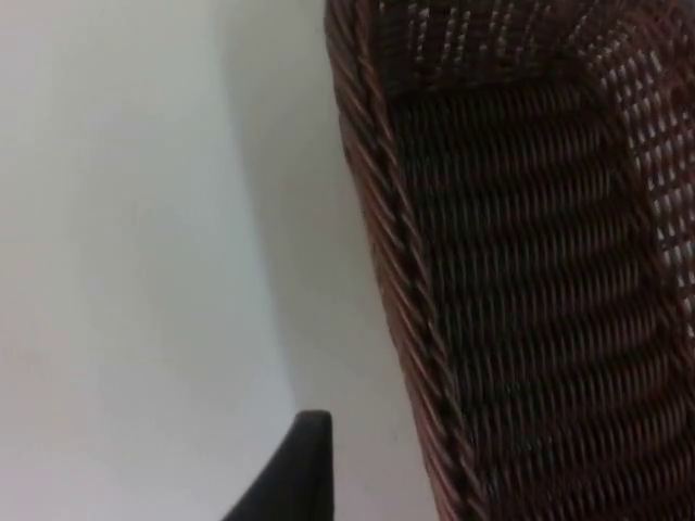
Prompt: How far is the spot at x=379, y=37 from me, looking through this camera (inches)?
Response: Its depth is about 11.1 inches.

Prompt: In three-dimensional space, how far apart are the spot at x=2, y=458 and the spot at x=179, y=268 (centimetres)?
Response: It's about 9.2 centimetres.

